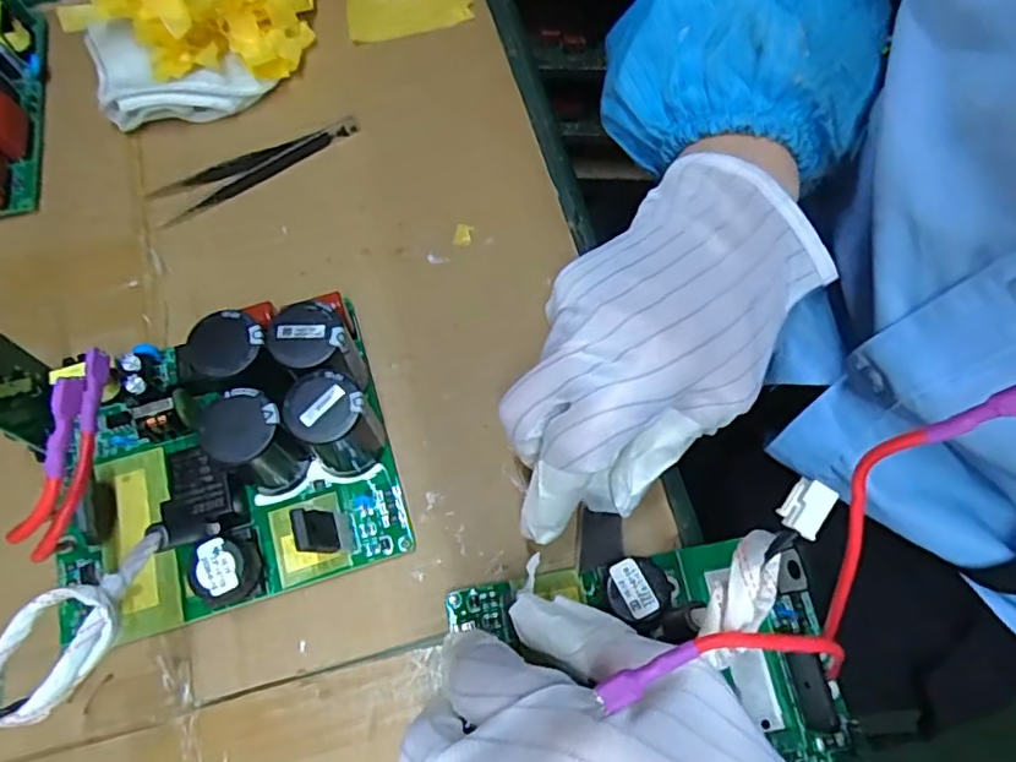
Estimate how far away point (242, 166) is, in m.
0.343
